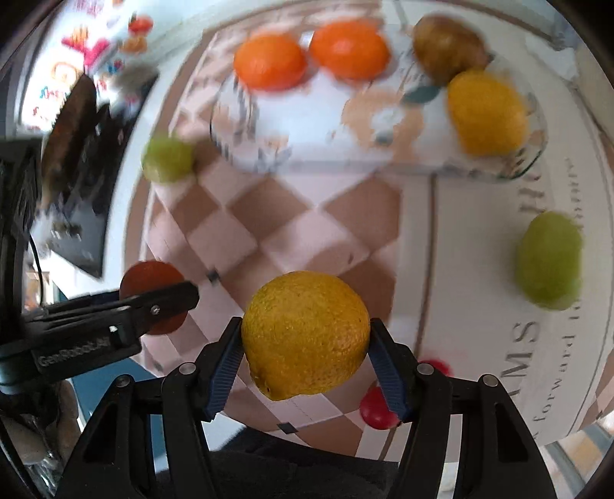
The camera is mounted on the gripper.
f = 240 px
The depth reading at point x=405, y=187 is 149 mm.
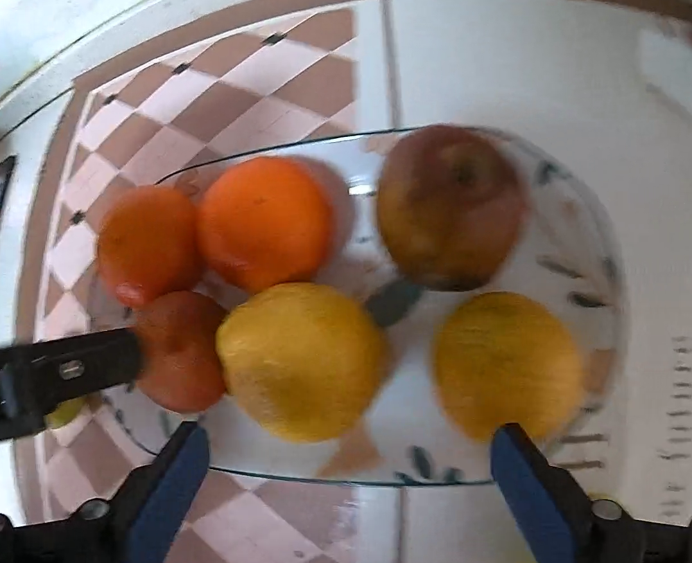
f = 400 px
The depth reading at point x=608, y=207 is 174 mm.
